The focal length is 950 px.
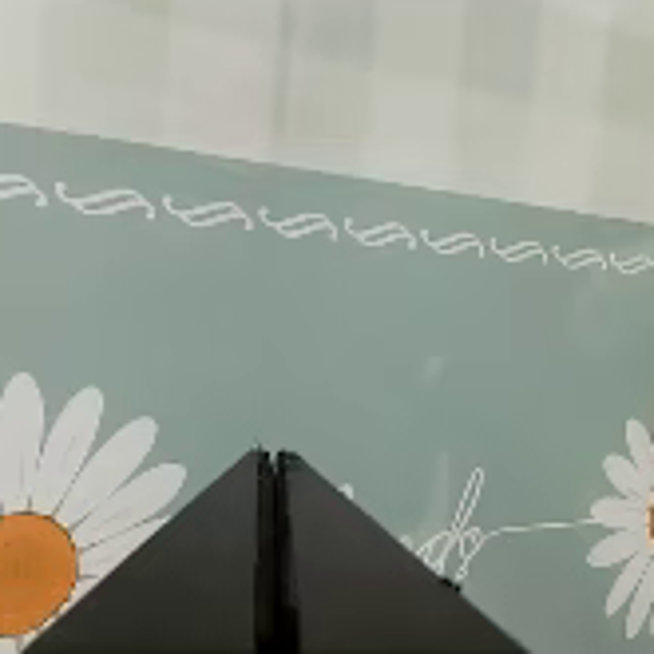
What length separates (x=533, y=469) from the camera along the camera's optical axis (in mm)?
398

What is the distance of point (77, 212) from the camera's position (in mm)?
282

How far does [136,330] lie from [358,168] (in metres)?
0.100

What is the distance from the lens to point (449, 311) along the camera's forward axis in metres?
0.367

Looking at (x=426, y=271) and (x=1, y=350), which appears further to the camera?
(x=426, y=271)

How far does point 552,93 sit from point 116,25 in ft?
0.603

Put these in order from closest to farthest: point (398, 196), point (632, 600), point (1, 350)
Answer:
1. point (1, 350)
2. point (398, 196)
3. point (632, 600)

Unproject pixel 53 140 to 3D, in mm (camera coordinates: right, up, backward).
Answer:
(-80, 55, -277)

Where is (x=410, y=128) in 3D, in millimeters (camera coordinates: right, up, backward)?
(30, 72, -348)

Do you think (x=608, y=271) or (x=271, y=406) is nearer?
(x=271, y=406)

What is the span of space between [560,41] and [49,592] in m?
0.282

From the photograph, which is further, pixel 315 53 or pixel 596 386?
pixel 596 386

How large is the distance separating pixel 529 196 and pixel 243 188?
0.424 ft

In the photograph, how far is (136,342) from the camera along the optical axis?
29.6 centimetres

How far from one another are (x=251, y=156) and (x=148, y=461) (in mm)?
105

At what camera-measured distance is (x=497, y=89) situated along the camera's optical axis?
0.369m

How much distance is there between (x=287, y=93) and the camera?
0.319 metres

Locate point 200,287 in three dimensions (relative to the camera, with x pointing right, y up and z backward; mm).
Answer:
(-41, 13, -307)

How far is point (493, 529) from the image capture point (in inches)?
15.32

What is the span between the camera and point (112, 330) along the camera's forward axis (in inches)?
11.48

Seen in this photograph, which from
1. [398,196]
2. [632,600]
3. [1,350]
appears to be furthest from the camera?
[632,600]

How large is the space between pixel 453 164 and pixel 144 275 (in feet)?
0.430

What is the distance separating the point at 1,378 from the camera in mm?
273
